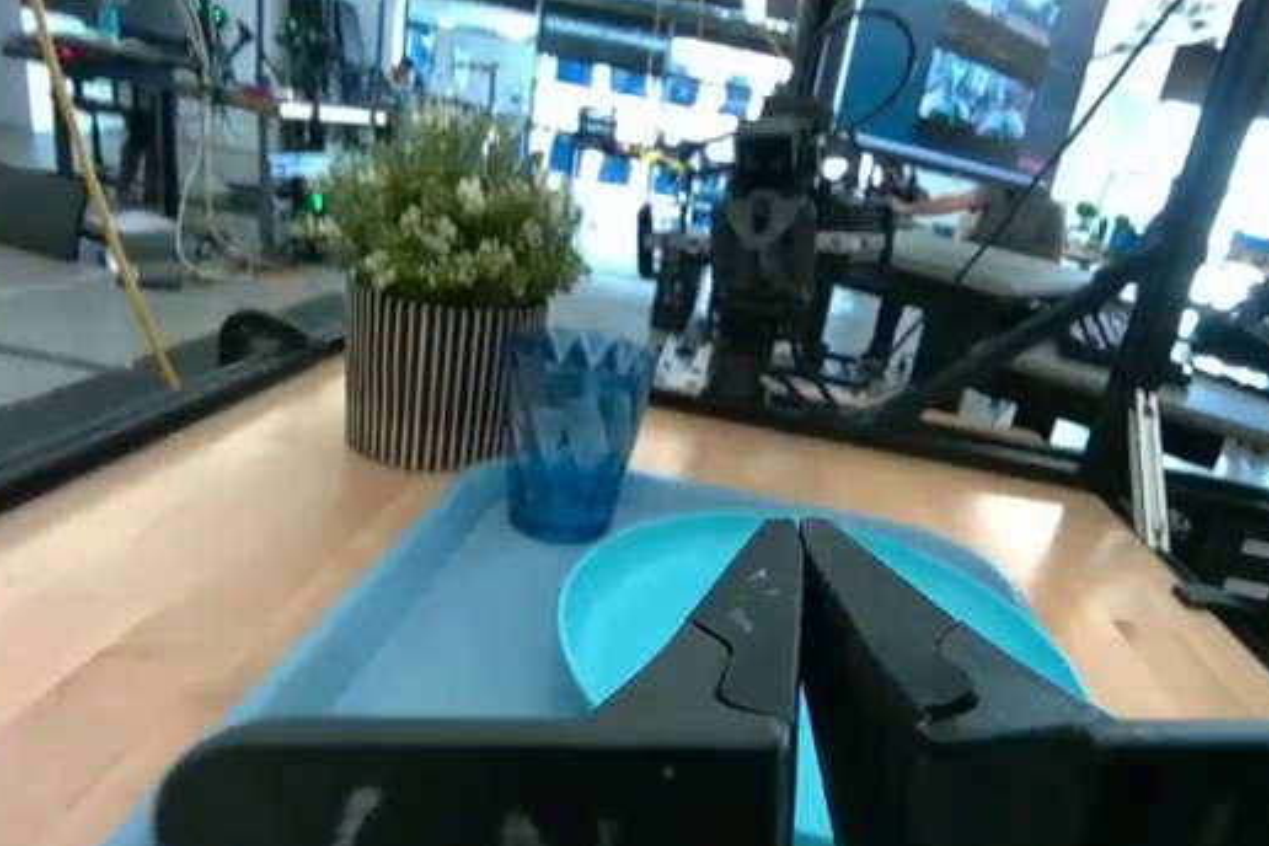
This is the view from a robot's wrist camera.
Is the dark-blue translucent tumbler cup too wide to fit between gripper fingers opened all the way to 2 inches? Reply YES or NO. YES
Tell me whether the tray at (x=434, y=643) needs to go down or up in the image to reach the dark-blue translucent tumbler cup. up
